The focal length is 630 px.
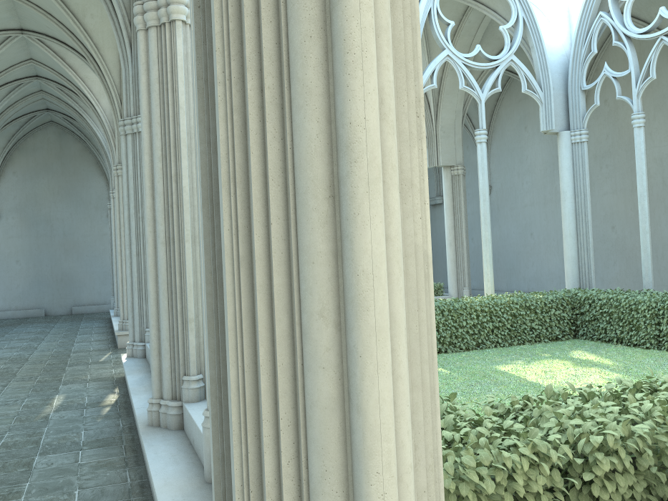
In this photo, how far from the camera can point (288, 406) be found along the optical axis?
1.86m

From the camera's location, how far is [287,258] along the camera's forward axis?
6.13 ft

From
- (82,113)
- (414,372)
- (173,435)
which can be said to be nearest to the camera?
(414,372)

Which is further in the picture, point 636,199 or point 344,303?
point 636,199

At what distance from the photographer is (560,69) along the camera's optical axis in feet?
42.6

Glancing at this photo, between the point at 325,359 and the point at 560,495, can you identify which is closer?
the point at 325,359

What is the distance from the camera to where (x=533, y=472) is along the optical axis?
8.85 ft

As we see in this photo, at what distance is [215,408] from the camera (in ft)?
7.51

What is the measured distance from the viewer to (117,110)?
46.3 feet

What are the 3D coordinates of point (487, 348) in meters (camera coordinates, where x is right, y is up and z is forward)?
(2.59, -1.65, 10.78)

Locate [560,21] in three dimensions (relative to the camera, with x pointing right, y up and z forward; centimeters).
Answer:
(491, 495, 1373)

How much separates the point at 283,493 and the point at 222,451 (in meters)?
0.50

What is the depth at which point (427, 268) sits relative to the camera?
2.11 metres

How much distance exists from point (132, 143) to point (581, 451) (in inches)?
338

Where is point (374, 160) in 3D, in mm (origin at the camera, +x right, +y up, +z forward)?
(114, 251, 1770)

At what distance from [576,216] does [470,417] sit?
10.6 m

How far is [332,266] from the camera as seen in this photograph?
1807mm

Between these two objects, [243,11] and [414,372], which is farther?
[414,372]

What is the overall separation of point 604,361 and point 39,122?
899 inches

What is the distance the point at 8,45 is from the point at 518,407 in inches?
658

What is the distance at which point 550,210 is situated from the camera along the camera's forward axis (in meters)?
19.9

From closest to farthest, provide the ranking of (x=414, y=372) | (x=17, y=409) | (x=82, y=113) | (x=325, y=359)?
(x=325, y=359), (x=414, y=372), (x=17, y=409), (x=82, y=113)

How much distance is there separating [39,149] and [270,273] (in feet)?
86.5
